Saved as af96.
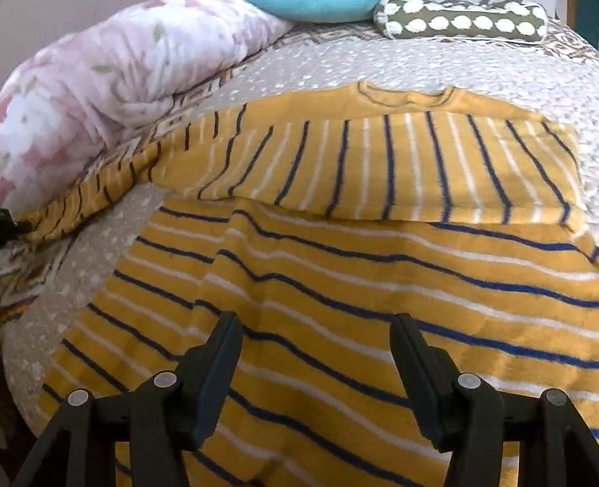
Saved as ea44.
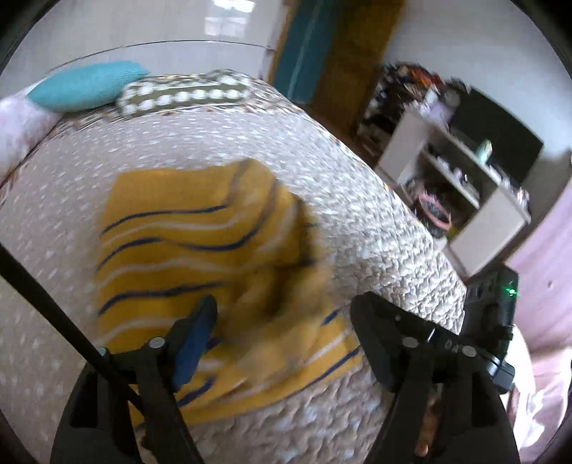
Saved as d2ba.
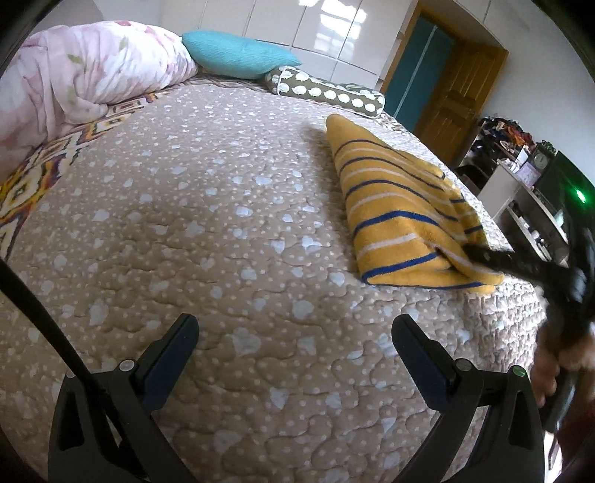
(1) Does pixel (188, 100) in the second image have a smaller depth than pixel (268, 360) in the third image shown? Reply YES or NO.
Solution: NO
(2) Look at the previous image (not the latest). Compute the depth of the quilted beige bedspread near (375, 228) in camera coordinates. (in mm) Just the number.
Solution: 343
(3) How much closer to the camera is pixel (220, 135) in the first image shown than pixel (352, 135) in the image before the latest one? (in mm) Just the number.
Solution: 1939
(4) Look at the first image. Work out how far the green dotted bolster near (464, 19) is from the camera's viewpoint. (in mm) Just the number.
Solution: 490
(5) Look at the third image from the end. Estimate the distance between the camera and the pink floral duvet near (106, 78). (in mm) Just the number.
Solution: 418
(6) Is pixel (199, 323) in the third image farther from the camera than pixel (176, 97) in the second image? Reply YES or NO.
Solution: NO
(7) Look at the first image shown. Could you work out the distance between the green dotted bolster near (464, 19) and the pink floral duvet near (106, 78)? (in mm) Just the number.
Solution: 734
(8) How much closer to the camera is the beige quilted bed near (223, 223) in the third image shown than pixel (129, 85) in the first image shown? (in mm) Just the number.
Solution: 287
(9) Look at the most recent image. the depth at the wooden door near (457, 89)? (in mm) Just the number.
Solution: 1822
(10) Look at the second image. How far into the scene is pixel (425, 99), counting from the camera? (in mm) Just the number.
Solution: 1305
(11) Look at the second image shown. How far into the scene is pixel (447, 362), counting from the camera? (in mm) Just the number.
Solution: 58
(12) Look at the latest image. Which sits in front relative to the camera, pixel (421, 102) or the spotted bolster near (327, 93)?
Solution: spotted bolster near (327, 93)
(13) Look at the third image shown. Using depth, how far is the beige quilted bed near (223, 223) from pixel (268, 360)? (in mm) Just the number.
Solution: 115
